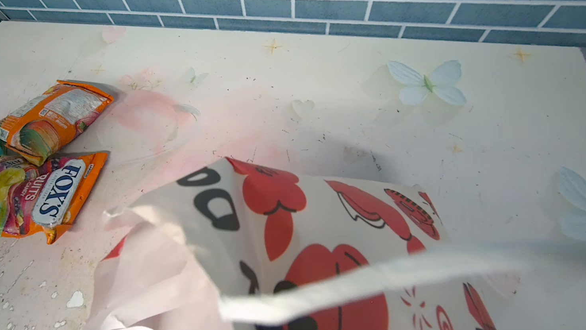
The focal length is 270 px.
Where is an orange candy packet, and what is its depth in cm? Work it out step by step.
Position in the image: (56, 115)
Opposite edges: (39, 96), (73, 139)
Size in the image = √((73 − 39)² + (139 − 96)²) = 55 px
Actual size ≈ 8.5 cm
Depth = focal length × actual size / size in the image = 270 × 8.5 / 55 = 41.7 cm
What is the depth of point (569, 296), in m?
0.27
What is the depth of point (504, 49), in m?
0.41
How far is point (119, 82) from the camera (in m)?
0.47
